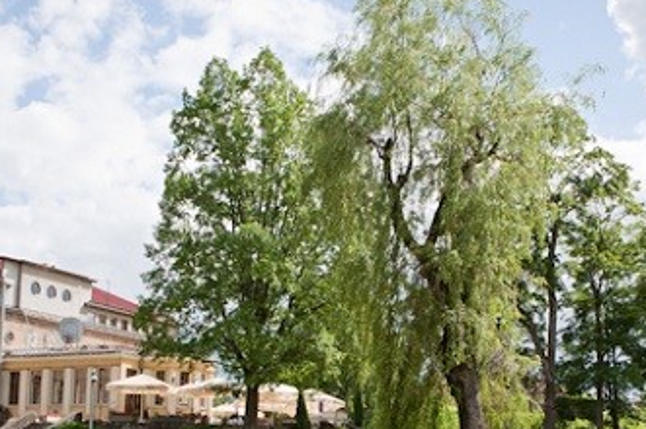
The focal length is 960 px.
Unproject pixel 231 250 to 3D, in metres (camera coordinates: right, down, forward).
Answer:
(-3.22, 1.29, 33.95)

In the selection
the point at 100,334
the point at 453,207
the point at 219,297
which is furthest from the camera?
the point at 100,334

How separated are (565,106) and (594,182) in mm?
22124

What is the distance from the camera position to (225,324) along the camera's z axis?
33.4m

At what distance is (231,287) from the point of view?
34.1m

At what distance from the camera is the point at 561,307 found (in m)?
45.9

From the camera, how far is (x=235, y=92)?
120 ft

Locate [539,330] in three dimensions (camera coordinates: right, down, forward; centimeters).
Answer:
(1047, 561, 4600)

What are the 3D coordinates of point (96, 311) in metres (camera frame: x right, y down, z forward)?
(-14.57, 6.25, 62.04)

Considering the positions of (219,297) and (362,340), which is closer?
(362,340)

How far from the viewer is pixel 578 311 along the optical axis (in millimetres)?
48813

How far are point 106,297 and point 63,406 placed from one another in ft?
47.2

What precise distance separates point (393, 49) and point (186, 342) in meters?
15.6

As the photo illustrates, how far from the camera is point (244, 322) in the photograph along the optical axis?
110 feet

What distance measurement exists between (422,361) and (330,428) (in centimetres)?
2295

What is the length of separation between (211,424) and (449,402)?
22.3 meters

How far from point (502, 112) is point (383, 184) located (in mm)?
3313

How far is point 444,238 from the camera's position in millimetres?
23085

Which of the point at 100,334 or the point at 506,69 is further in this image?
the point at 100,334

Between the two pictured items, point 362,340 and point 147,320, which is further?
point 147,320

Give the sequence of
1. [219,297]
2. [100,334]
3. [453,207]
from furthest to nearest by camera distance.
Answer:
[100,334] → [219,297] → [453,207]

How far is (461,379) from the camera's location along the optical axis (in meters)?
23.1

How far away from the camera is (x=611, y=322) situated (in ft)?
154
